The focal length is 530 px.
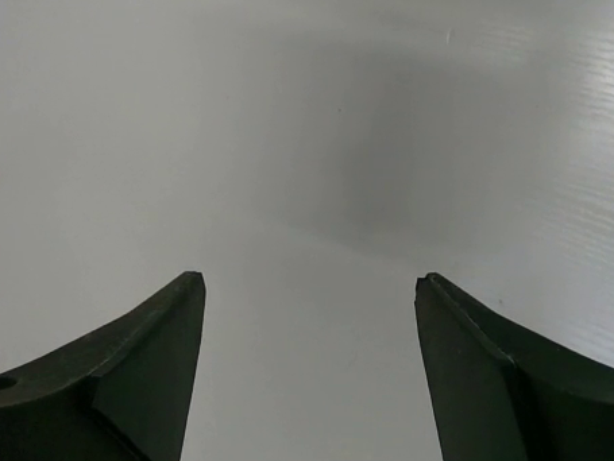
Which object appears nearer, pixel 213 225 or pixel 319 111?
pixel 319 111

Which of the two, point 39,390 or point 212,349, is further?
point 212,349

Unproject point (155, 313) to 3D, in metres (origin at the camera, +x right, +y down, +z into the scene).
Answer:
(-0.031, 0.017, 0.112)

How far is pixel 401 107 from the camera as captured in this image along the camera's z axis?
0.25m

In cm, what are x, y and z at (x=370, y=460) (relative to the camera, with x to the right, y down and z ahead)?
(3.9, 13.9, 32.6)

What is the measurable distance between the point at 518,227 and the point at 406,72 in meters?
0.09

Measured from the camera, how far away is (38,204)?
0.37 meters

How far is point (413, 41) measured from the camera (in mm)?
239

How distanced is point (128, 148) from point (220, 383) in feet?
0.53

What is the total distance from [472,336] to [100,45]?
28.8cm

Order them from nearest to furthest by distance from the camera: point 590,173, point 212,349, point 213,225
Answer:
1. point 590,173
2. point 213,225
3. point 212,349

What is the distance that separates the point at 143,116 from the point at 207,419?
0.682 feet

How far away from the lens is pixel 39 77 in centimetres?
33.3

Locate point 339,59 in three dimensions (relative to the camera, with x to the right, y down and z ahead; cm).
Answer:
(1.6, -8.3, 25.5)

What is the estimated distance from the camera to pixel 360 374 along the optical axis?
0.31 meters

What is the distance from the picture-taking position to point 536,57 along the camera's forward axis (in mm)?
222

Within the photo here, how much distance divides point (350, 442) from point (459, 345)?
245 mm

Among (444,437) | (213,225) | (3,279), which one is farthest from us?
(3,279)

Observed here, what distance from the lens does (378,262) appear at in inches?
11.10

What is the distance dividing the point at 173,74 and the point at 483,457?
26.0 centimetres

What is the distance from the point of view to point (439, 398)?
0.13 meters

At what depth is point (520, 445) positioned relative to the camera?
0.08m

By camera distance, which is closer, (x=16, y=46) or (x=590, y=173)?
(x=590, y=173)
